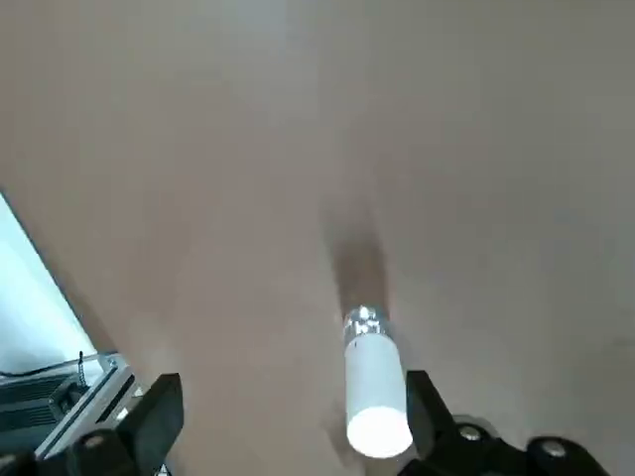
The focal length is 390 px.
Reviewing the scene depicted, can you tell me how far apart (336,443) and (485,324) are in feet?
0.904

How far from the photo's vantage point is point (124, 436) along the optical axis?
4.09 inches

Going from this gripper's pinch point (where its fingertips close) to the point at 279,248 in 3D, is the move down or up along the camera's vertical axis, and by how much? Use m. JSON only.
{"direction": "up", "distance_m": 0.044}

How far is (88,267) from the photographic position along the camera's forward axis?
0.480 m

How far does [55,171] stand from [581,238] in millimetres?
612

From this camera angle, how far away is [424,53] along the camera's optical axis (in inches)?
15.06

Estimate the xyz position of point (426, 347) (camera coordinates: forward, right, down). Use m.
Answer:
(0.497, 0.139, 0.140)

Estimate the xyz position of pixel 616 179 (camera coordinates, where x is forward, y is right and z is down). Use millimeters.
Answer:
(416, 325, -65)

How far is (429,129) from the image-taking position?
0.407 meters

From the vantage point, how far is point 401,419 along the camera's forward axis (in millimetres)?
321

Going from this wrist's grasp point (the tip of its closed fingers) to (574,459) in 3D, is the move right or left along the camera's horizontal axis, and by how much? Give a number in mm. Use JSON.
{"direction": "right", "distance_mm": 67}

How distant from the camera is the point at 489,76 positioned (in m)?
0.387

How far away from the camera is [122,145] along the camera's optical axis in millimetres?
426

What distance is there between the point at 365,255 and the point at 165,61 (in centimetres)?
30.2

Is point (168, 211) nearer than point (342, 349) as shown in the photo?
Yes

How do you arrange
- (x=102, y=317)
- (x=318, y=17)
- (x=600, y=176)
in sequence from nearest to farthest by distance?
(x=318, y=17), (x=600, y=176), (x=102, y=317)

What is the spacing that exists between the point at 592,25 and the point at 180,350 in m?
0.593

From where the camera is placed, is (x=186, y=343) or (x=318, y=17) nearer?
(x=318, y=17)

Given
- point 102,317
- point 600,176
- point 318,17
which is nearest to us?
point 318,17

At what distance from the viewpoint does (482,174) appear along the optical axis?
0.420 metres

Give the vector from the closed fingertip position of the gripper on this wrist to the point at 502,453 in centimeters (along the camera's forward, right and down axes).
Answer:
(-6.1, 5.4, -0.1)

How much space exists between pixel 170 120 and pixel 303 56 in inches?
6.24

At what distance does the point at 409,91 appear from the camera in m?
0.395

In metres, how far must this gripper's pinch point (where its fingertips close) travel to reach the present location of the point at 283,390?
0.406

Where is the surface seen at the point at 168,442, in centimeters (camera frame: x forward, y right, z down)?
(12.6, -5.0, 6.7)

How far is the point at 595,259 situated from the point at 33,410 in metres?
0.738

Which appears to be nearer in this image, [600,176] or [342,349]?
[600,176]
